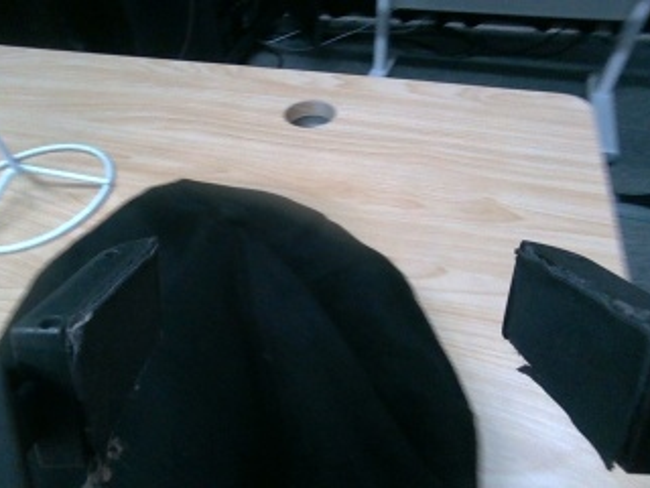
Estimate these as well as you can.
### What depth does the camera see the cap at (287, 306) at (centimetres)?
18.4

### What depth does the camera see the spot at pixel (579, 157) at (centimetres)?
37.1

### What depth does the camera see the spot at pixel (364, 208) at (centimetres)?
33.6

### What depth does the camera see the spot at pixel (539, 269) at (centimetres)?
8.8

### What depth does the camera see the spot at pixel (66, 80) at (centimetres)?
50.5

